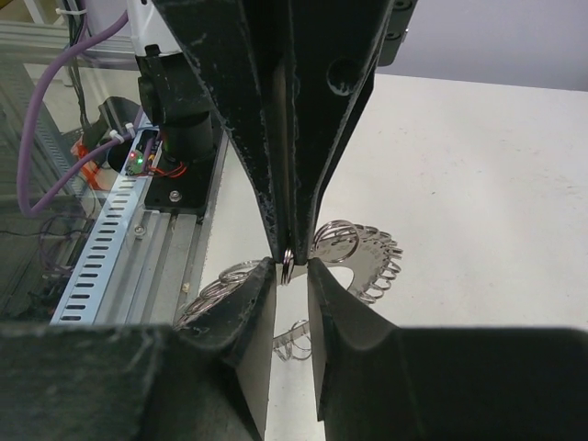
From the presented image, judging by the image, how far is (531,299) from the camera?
1.221 ft

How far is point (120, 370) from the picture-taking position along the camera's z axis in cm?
3.2

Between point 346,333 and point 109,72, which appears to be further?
point 109,72

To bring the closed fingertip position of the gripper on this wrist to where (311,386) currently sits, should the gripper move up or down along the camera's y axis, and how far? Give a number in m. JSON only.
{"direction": "down", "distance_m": 0.121}

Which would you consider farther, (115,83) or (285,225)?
(115,83)

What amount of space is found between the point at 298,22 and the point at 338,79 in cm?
1.6

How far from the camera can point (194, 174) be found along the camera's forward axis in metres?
0.439

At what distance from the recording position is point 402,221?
1.395 feet

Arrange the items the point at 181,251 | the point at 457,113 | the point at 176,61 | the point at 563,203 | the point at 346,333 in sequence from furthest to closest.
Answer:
1. the point at 457,113
2. the point at 563,203
3. the point at 181,251
4. the point at 176,61
5. the point at 346,333

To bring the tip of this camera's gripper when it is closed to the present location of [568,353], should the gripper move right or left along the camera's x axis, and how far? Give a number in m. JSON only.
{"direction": "right", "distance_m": 0.027}

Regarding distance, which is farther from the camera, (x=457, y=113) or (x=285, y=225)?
(x=457, y=113)

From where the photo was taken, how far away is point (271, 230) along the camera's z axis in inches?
4.96

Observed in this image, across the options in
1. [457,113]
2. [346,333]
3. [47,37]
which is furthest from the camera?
[47,37]

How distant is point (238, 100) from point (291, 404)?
27.0 cm

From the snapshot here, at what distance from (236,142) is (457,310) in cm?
33.1

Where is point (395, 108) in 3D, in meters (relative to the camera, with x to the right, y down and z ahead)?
(0.161, -0.183, 0.572)

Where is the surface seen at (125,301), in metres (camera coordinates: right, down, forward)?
(-0.162, 0.075, 0.338)

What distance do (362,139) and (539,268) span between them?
0.901 feet

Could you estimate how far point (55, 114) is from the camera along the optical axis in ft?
2.455

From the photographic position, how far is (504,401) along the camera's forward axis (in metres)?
0.030

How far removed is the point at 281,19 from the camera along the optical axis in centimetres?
7.9

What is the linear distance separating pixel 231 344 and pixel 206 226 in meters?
0.349

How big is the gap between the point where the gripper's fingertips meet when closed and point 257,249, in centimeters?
23.9

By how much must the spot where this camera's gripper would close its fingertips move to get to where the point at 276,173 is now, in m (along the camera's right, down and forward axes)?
(-0.004, -0.033, -0.040)

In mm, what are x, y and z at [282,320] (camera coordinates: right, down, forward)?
(-12, 91, 337)

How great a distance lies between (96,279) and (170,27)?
13.20 inches

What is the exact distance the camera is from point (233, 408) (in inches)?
2.39
